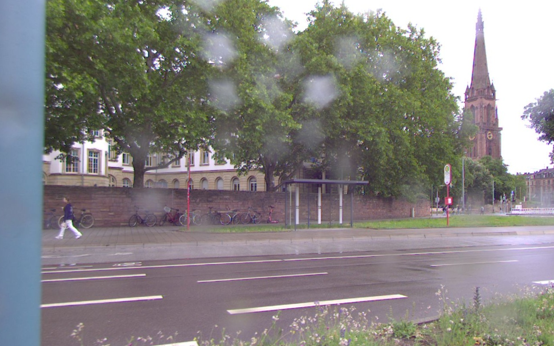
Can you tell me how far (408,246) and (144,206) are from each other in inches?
626

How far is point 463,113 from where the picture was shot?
48193mm

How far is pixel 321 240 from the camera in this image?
17.7 m

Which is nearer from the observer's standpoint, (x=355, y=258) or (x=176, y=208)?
(x=355, y=258)

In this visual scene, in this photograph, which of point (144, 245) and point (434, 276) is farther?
point (144, 245)

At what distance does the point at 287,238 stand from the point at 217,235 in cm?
293

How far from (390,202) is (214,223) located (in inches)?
1092

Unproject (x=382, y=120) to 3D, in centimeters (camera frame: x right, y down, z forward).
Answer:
(821, -393, 3288)

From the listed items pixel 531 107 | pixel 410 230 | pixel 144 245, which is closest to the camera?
pixel 144 245

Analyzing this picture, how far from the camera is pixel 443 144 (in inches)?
1756

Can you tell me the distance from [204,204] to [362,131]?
1193 centimetres

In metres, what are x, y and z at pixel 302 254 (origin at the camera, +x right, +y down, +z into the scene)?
(0.76, 2.43, 12.88)

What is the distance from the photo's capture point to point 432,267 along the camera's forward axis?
9.86 metres

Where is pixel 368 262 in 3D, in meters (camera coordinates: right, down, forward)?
(2.39, 2.25, 10.84)

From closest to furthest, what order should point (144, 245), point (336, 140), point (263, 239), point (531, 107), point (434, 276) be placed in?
point (434, 276) < point (144, 245) < point (263, 239) < point (336, 140) < point (531, 107)

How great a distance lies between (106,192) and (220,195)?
7514 mm

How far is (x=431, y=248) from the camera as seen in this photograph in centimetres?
1462

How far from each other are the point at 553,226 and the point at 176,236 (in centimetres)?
2069

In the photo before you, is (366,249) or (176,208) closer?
(366,249)

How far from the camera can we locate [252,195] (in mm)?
30322

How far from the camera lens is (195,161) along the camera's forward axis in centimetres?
6318

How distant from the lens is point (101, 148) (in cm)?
5155

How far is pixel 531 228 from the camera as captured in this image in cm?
2286
